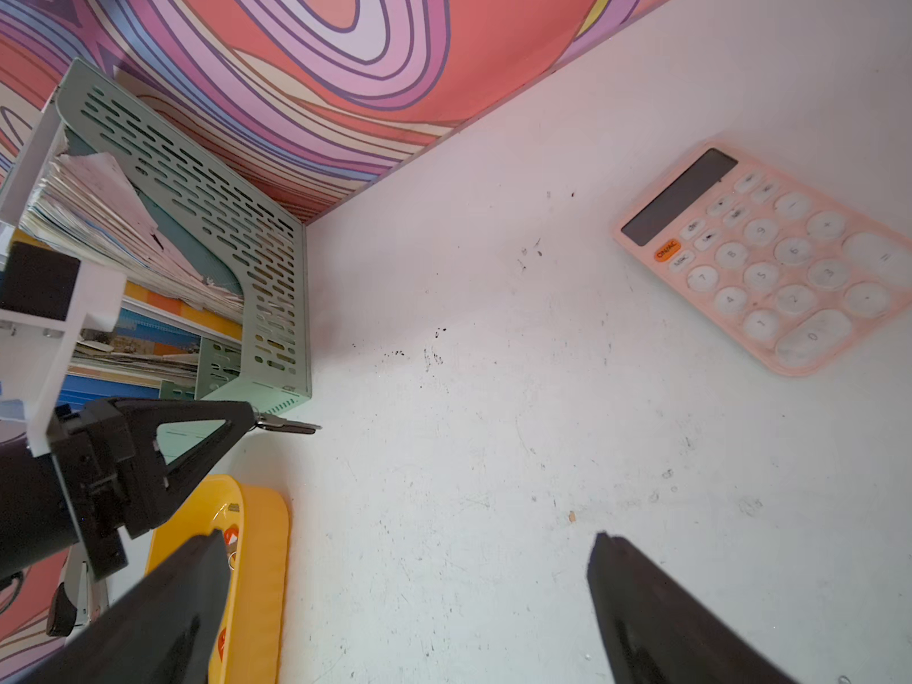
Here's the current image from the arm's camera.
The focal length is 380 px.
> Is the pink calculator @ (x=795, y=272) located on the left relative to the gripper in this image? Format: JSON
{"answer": false}
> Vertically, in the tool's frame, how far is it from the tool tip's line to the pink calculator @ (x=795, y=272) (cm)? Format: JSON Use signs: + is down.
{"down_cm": -2.1}
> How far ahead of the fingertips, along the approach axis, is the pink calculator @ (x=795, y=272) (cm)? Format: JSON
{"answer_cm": 15.9}
